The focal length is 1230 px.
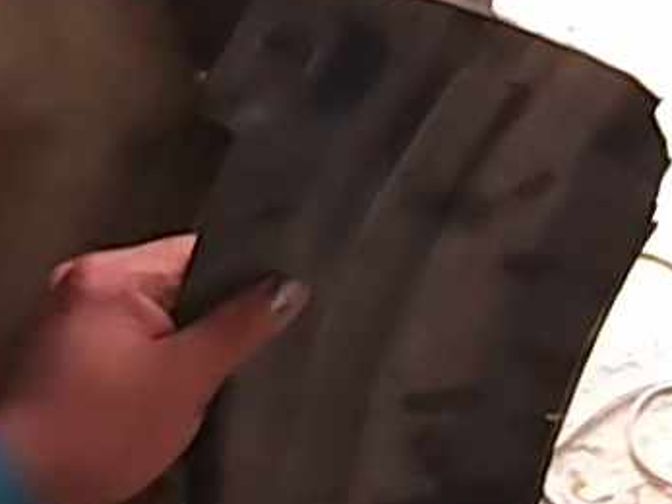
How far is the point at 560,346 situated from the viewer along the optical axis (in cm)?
58.0

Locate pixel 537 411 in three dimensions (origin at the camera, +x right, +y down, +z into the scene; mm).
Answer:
(99, 79, 596)

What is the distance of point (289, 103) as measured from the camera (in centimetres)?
49.5

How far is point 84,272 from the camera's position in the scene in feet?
1.67

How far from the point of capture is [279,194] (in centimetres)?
51.7

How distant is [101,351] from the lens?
499 mm

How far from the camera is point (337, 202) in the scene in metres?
0.52

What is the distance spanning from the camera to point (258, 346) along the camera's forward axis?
535 millimetres

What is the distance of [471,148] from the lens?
52.3cm

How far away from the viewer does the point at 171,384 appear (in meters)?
0.51
